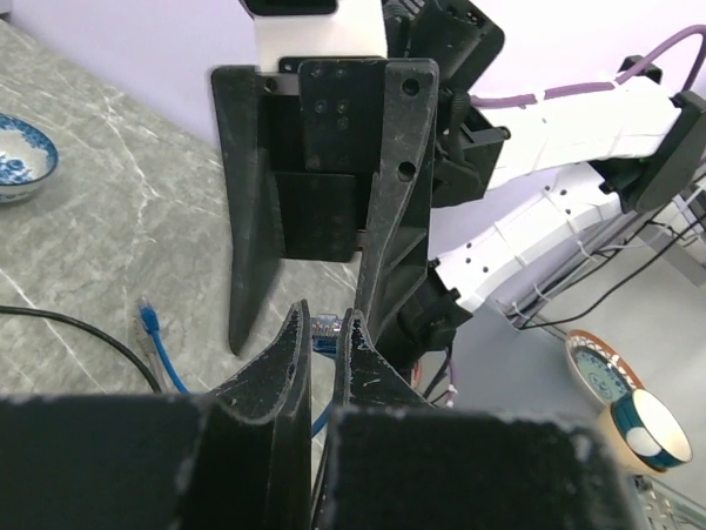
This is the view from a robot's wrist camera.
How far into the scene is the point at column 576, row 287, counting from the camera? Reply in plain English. The point at column 576, row 287 is at a depth of 0.820 metres.
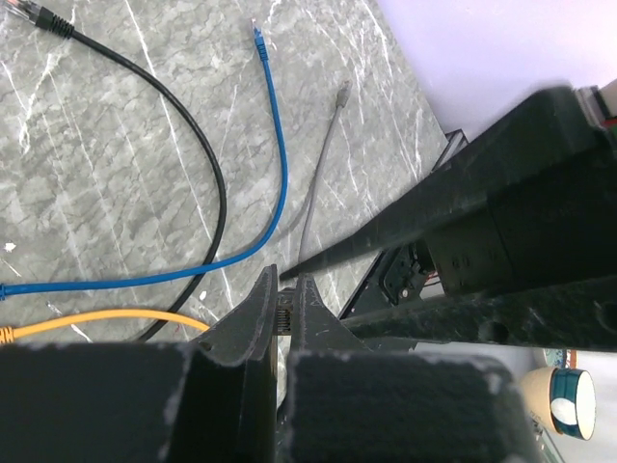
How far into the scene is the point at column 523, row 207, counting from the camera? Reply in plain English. The point at column 523, row 207 is at a depth of 0.127 metres.
